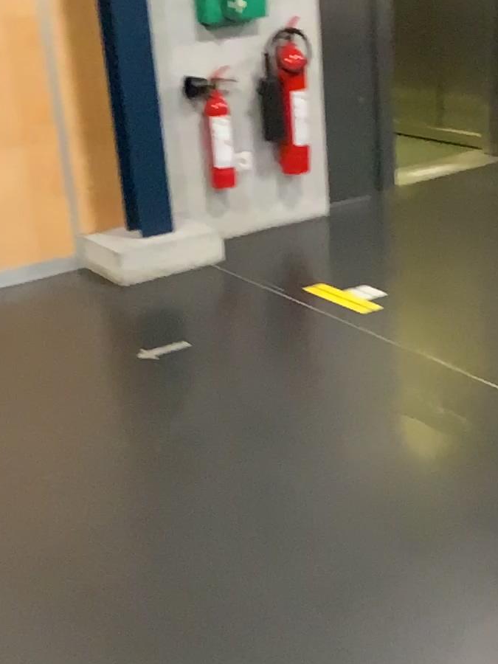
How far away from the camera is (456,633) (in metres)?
2.44

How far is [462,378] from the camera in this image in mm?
3693

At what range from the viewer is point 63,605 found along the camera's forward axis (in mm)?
2676

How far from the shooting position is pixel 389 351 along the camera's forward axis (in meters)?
3.97

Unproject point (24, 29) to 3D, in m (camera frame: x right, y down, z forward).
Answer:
(-0.91, -1.22, 4.89)

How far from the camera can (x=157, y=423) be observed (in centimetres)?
358

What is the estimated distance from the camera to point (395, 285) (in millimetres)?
4599

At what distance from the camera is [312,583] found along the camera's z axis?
8.76ft

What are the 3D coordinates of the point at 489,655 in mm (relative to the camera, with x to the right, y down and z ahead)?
(494, 664, 2362)

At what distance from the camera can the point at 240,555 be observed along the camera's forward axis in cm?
282

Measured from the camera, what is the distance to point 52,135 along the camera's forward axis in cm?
507

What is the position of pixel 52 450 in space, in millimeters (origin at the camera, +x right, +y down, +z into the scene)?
(-578, 351, 3467)
